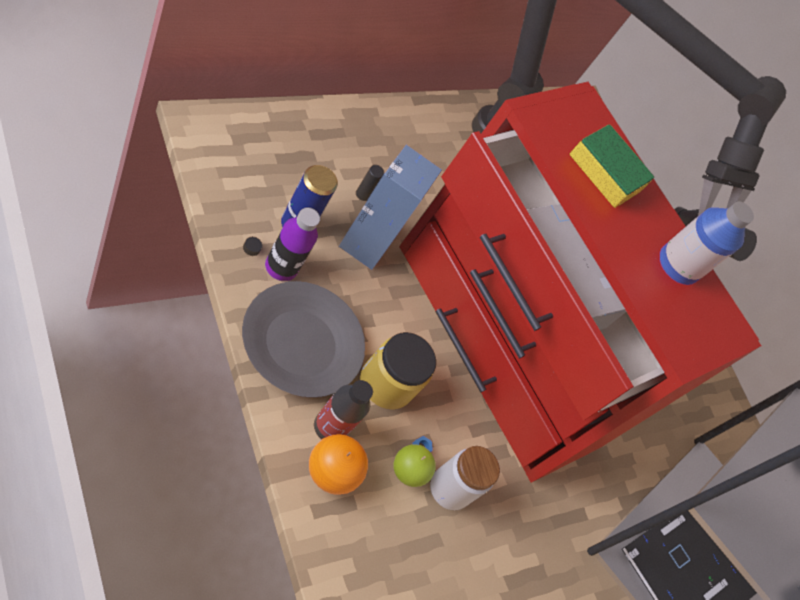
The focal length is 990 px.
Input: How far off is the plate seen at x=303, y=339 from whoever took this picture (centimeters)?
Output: 147 centimeters
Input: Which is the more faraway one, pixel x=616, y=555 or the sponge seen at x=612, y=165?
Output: pixel x=616, y=555
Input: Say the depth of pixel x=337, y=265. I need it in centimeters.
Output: 156 centimeters
